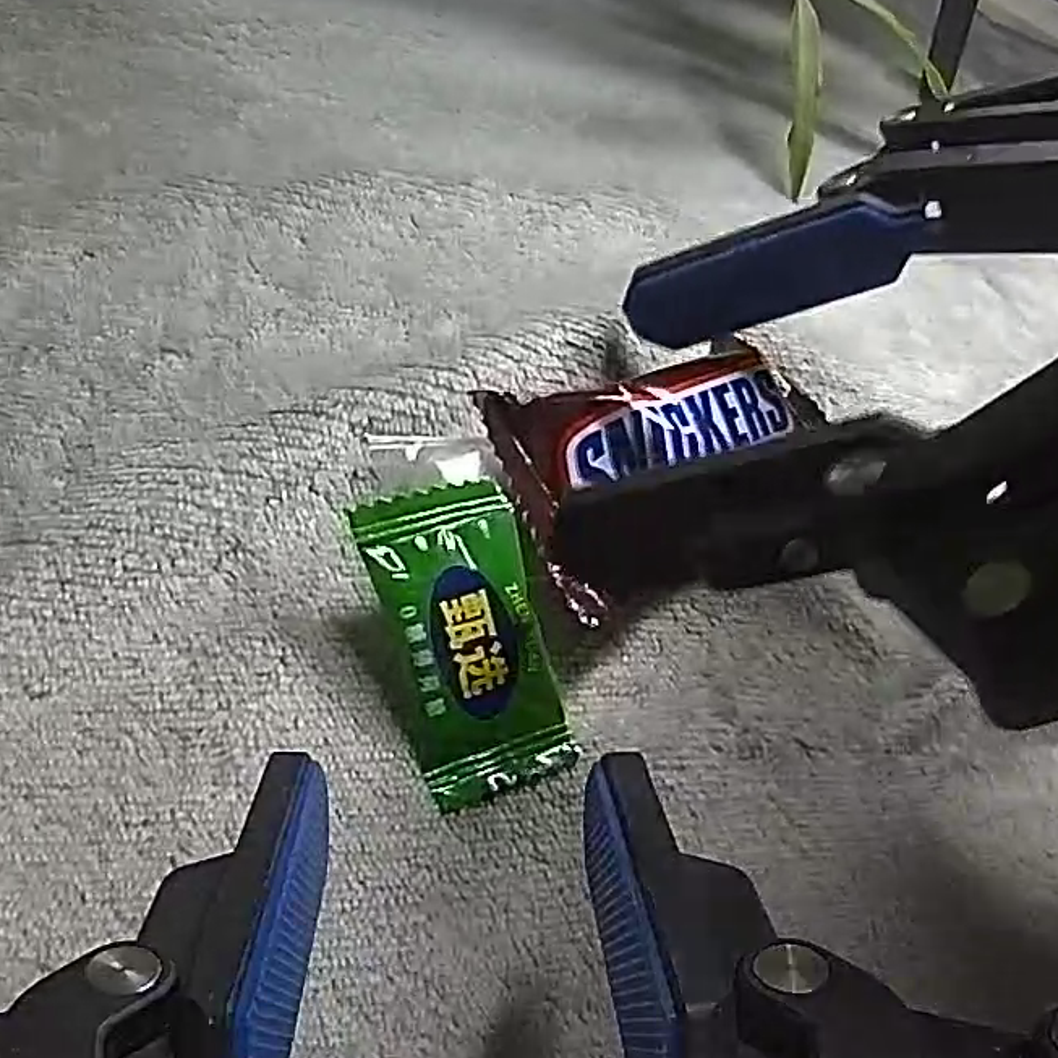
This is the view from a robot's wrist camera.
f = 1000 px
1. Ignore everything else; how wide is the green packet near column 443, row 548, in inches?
0.8 inches
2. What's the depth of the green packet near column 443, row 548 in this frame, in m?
0.147 metres
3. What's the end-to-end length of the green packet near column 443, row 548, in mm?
47 millimetres
